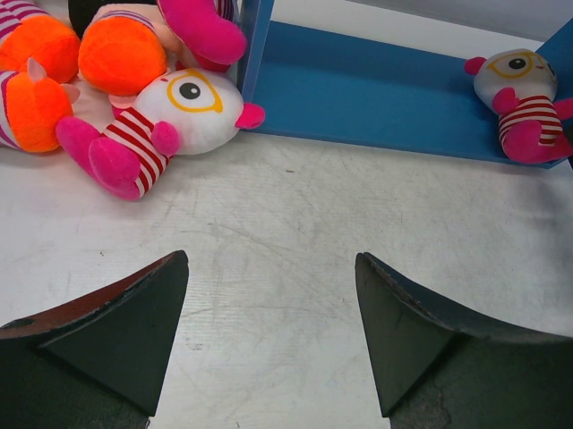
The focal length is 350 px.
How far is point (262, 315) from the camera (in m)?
0.37
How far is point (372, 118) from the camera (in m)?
0.50
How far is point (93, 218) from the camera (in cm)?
36.6
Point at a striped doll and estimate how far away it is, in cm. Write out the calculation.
Location: (128, 35)
Endpoints: (81, 47), (245, 47)
Span in the image = 245 - 81 = 164 px
Actual span: about 16.4 cm
Distance from the camera = focal length * actual span / span in the image = 350 * 16.4 / 164 = 35.0 cm
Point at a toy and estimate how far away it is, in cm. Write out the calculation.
Location: (192, 111)
Endpoints: (83, 169), (229, 80)
Span in the image = sqrt((229 - 83)^2 + (169 - 80)^2) = 171 px
Actual span: about 17.4 cm
Distance from the camera = focal length * actual span / span in the image = 350 * 17.4 / 171 = 35.6 cm
